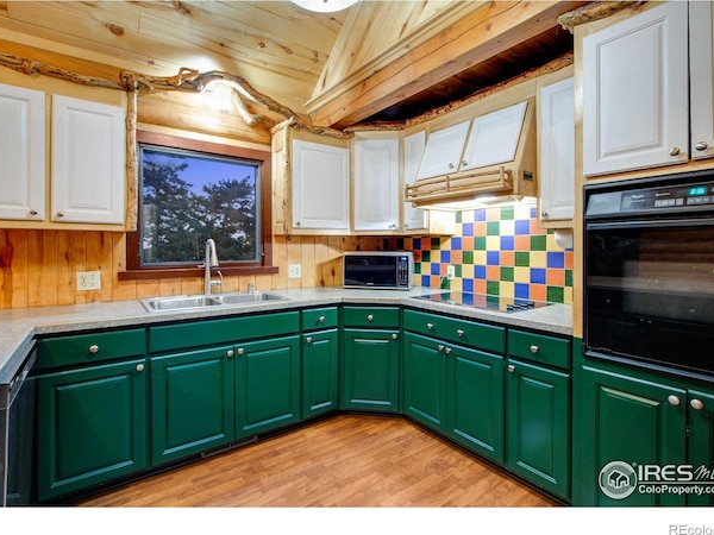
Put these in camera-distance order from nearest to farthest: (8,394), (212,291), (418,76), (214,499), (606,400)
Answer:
(8,394) → (606,400) → (214,499) → (418,76) → (212,291)

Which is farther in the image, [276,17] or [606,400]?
[276,17]

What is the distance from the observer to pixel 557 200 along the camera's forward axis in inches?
80.2

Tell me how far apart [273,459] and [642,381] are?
1901 mm

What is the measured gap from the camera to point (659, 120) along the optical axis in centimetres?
141

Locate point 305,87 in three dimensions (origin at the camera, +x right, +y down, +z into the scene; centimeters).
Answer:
(-41, -143, 306)

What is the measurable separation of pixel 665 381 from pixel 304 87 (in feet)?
9.64

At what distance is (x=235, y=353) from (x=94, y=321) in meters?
0.72

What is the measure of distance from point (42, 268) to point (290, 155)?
1.67 meters

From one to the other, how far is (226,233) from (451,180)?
1.69m

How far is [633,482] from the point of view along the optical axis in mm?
1520

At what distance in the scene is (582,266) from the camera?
165 cm

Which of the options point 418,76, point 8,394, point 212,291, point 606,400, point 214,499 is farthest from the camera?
point 212,291

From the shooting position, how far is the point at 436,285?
315 centimetres

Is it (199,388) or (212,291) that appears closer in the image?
(199,388)

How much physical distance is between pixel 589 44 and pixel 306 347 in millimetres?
2190

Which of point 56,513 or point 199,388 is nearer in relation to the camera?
point 56,513

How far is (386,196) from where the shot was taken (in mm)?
3033

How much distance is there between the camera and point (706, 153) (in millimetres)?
1298

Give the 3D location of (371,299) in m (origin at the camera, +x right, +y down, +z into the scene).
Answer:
(0.10, 0.22, 2.63)

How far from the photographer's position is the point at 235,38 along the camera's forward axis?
2.57 m

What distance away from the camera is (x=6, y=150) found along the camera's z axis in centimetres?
189

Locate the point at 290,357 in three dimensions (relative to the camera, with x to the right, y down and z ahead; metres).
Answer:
(-0.42, 0.58, 2.48)
